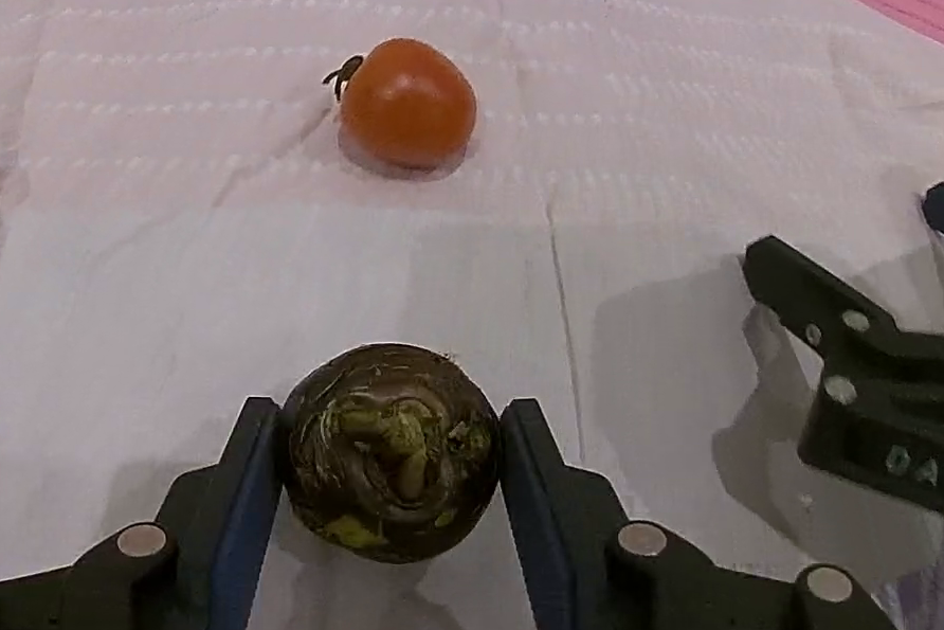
Planning a pinch grasp on the red tomato at 405,105: how wide is it? Measure in m.

Roughly 0.034 m.

Who's farther from the camera here, the dark fruit at 394,449 or the red tomato at 405,105?

The red tomato.

